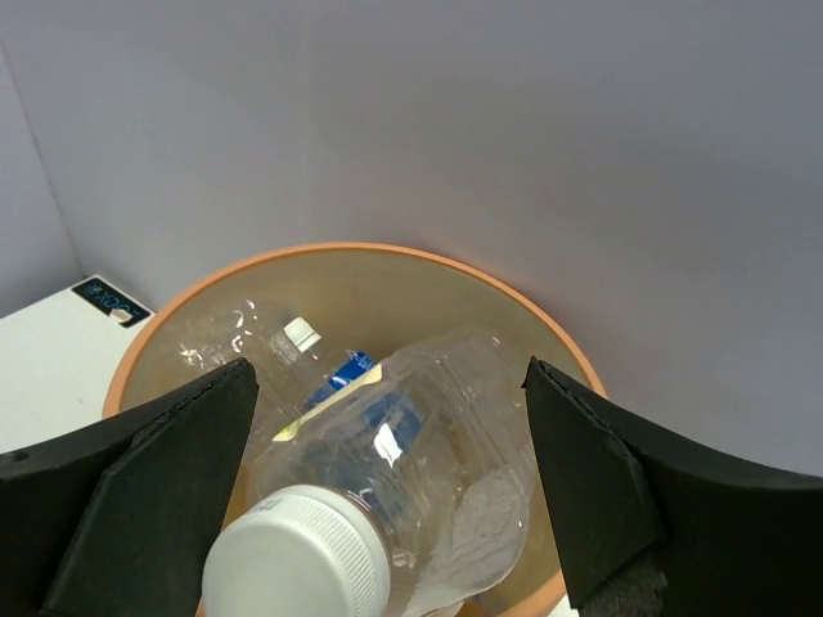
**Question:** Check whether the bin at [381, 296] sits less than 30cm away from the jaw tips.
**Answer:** Yep

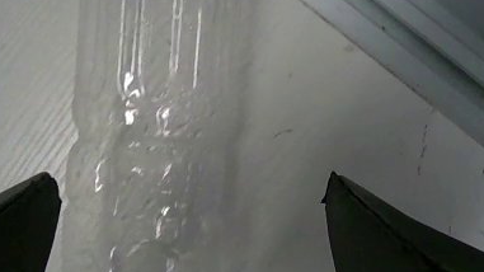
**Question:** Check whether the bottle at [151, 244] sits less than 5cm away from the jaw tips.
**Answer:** Nope

